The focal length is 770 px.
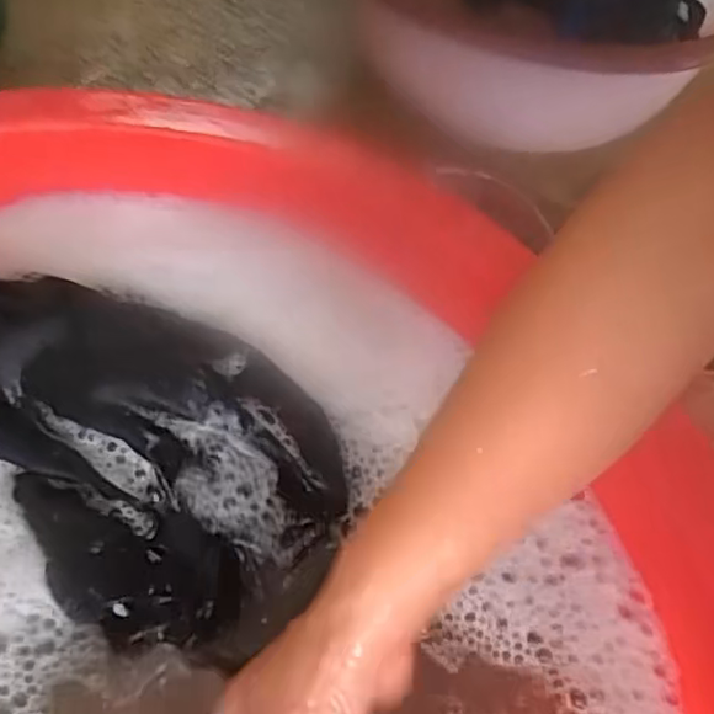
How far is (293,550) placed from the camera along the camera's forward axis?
42.1 cm

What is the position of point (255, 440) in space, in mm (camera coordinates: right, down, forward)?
(-55, 42, 420)

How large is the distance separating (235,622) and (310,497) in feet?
0.228

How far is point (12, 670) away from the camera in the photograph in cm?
37.9

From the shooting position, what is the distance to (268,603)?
412 millimetres

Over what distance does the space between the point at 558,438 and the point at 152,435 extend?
0.212 metres

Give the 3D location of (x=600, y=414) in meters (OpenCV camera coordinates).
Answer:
(0.090, 0.019, 0.301)

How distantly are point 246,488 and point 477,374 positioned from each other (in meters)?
0.160

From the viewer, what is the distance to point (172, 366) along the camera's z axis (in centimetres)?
42.8

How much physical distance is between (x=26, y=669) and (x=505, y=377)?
0.865 ft

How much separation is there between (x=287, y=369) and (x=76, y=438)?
0.396ft

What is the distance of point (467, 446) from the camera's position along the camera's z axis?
0.318 meters

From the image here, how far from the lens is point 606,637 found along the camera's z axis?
1.317ft

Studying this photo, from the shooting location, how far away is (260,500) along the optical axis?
1.379 feet

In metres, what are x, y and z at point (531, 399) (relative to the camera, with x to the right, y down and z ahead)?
(0.065, 0.014, 0.304)

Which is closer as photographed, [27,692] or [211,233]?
[27,692]

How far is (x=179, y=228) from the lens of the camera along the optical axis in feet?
1.580

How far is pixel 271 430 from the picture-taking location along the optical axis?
426mm

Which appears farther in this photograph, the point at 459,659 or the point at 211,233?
the point at 211,233

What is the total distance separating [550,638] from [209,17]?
0.656 m

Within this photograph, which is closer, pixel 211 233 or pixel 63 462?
pixel 63 462
